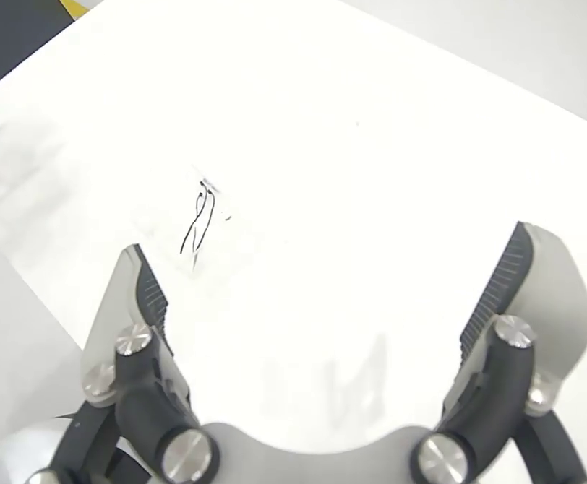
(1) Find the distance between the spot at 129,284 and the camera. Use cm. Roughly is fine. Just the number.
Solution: 10
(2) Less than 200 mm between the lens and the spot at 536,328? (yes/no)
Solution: yes
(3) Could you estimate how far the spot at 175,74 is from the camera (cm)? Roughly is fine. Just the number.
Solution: 50
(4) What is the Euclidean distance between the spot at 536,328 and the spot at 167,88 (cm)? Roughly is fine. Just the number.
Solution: 54
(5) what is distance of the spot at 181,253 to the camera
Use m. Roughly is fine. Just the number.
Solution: 0.41
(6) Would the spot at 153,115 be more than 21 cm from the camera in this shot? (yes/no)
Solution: yes
